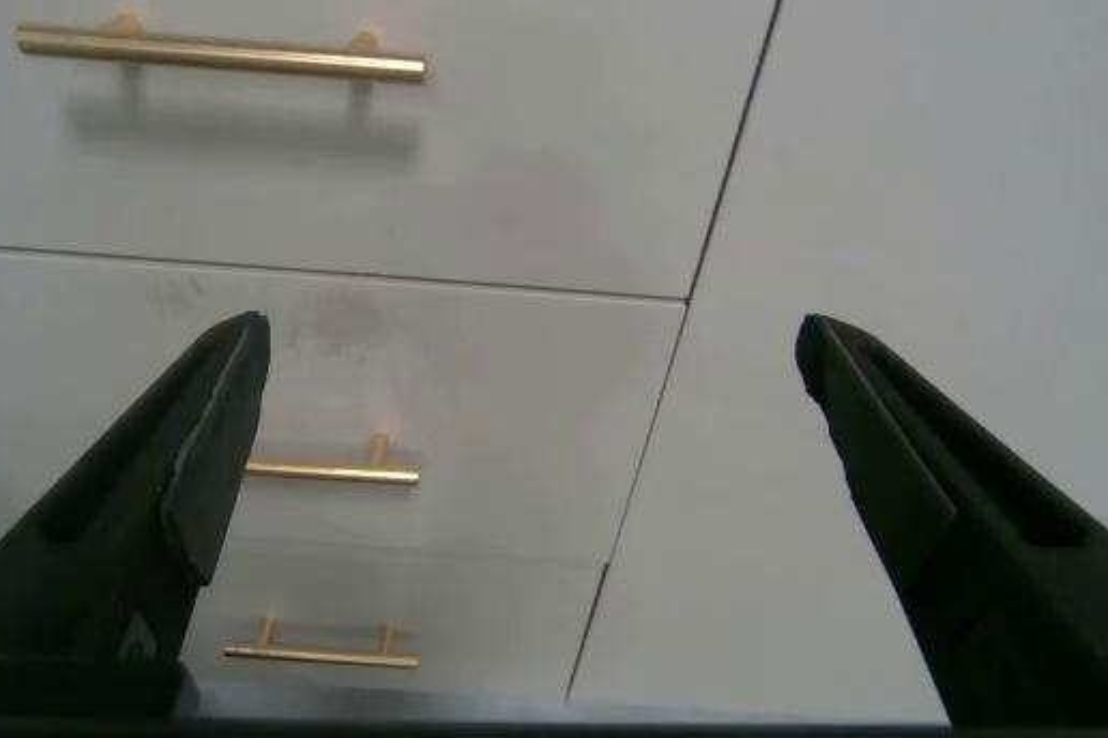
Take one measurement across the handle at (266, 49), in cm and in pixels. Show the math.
Physical size ~ 13.9 cm
Opposite edges: (16, 31), (427, 61)
Size in pixels = sqrt((427 - 16)**2 + (61 - 31)**2) = 412 px
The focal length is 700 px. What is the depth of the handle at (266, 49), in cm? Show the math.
Depth = focal length * physical size / size in pixels = 700 * 13.9 / 412 = 23.6 cm
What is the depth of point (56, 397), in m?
0.382
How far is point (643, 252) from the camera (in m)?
0.326
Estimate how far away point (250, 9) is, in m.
0.251
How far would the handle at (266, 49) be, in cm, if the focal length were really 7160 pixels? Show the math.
Depth = focal length * physical size / size in pixels = 7160 * 13.9 / 412 = 241.6 cm
